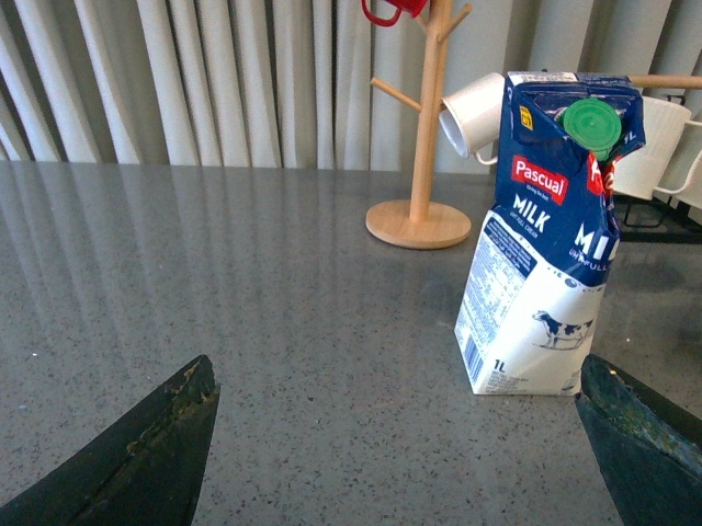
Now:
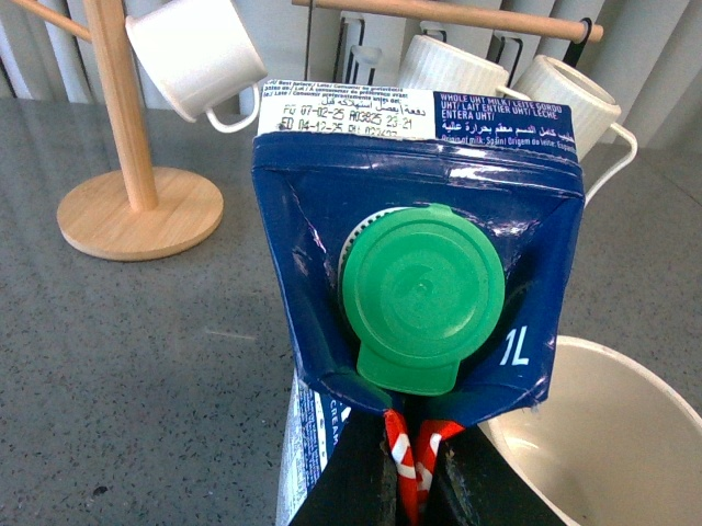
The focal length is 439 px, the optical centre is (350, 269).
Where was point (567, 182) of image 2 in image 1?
moved
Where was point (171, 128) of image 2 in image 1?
[394, 180]
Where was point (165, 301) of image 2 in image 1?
[461, 270]
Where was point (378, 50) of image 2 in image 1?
hidden
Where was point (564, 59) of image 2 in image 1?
out of view
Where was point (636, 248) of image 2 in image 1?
out of view
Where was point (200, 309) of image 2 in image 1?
hidden
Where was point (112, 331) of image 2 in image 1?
[440, 283]
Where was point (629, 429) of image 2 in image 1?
out of view
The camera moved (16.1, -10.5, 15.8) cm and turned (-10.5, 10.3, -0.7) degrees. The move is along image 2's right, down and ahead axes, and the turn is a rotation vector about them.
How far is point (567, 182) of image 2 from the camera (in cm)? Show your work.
In image 1: it moved, so can't triangulate
Depth by eye ≈ 8.6 cm
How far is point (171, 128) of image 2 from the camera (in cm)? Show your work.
In image 1: (394, 180)
Lens distortion: small
With the camera's turn undone = (394, 180) rotated by (10.5, -10.3, 0.7) degrees = (317, 92)
Parallax in x = 317 - 171 = 146 px
Pixels from centre = 317 - 350 = -33 px
Depth = (focal length · move right - pixels from centre · move ahead) / parallax = (439 · 16.1 - (-33) · 15.8) / 146 = (7067.9 - (-521.4)) / 146 = 7589.3 / 146 = 52.0 cm
